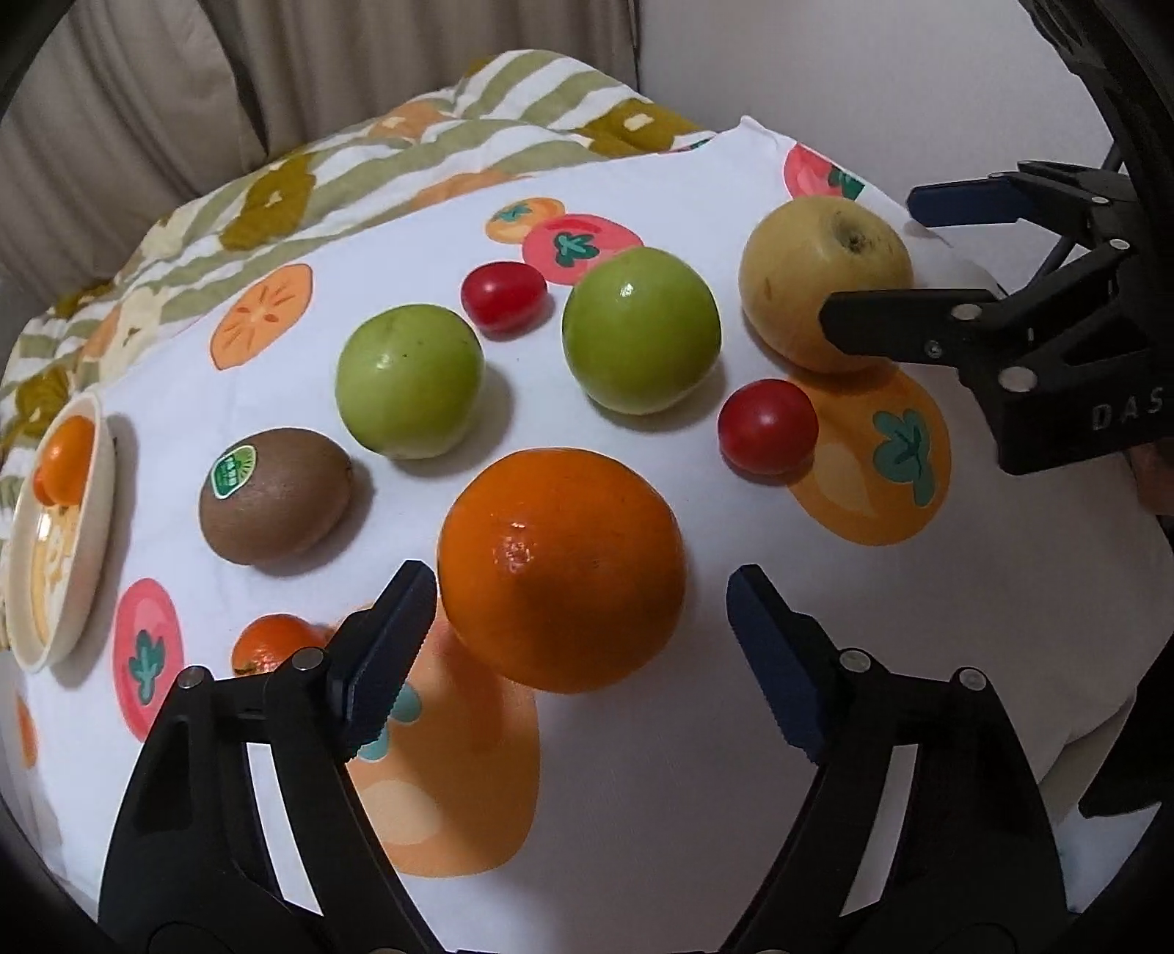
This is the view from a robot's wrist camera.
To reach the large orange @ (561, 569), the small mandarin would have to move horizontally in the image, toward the right.
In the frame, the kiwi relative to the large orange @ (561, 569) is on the left.
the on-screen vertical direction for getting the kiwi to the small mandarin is down
